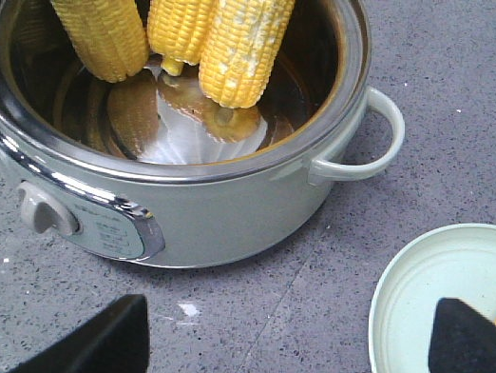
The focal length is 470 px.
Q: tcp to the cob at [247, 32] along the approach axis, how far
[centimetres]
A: approx. 23.0 cm
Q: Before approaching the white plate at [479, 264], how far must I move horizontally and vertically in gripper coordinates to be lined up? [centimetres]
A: right 15.0 cm, down 10.3 cm
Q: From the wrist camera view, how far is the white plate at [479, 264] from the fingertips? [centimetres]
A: approx. 29.8 cm
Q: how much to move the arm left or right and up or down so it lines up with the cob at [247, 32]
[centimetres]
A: left 2.8 cm, up 6.9 cm
